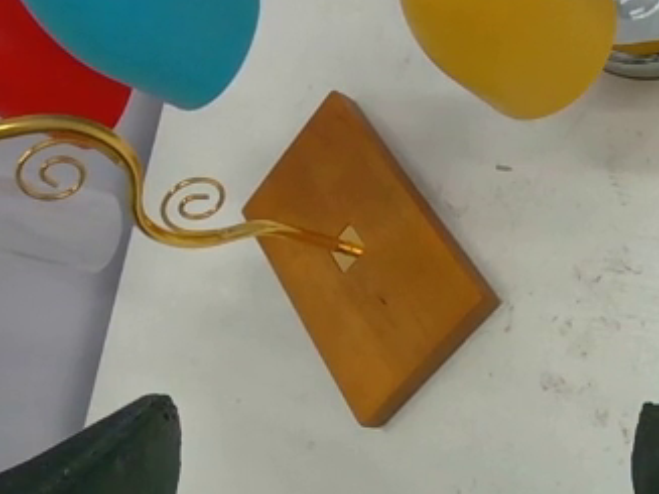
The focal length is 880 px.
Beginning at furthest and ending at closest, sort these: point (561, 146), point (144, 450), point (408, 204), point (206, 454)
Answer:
point (206, 454) → point (408, 204) → point (561, 146) → point (144, 450)

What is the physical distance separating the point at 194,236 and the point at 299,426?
0.576 feet

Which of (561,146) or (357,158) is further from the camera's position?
(357,158)

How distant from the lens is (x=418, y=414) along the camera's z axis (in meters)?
0.55

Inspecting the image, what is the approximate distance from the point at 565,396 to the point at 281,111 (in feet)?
1.12

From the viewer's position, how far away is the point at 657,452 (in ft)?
0.42

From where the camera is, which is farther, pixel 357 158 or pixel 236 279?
pixel 236 279

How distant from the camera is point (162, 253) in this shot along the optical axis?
785 millimetres

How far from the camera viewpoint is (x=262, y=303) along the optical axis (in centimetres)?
67.6

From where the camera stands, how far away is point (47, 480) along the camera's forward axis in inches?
4.11

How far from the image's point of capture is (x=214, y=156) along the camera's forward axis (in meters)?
0.76

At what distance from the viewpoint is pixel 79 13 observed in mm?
409

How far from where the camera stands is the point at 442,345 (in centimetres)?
52.7

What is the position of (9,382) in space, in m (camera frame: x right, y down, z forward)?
(-0.279, 0.120, 0.794)

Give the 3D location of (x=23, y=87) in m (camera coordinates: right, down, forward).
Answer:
(-0.166, -0.086, 0.504)

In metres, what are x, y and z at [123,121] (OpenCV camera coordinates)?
(-0.184, -0.112, 0.829)

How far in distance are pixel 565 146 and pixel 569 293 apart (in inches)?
3.52

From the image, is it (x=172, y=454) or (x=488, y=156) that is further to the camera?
(x=488, y=156)

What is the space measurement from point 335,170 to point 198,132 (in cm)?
20.6

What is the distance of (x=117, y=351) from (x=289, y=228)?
0.30 m

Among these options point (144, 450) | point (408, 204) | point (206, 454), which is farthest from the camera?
point (206, 454)

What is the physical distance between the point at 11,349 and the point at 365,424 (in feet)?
1.25

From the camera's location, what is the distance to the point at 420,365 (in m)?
0.53
